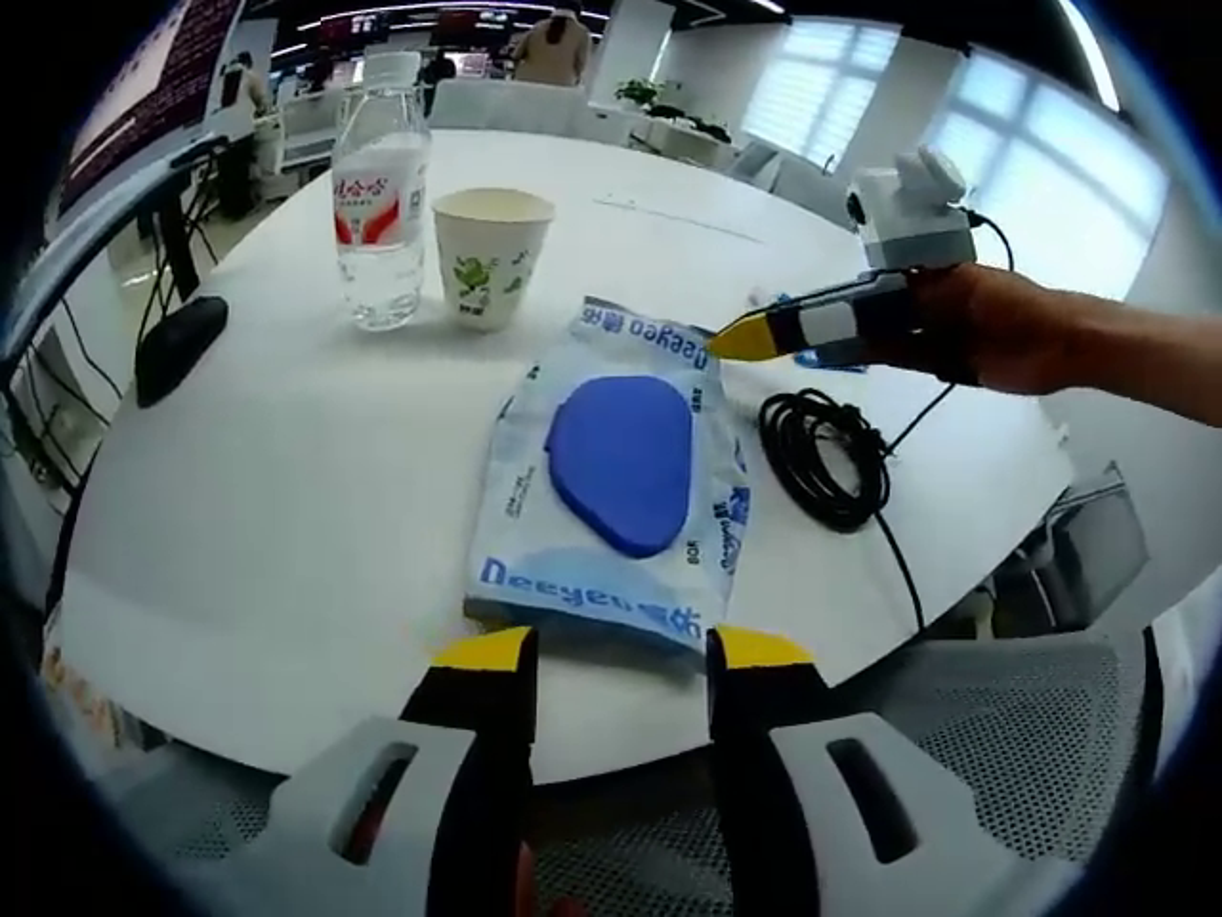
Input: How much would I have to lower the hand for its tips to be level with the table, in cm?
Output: approximately 3.4 cm
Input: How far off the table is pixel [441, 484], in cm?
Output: approximately 0.0 cm
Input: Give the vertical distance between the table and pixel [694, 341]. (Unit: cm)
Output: approximately 2.1 cm
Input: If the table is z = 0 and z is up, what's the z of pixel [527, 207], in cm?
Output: approximately 7.3 cm
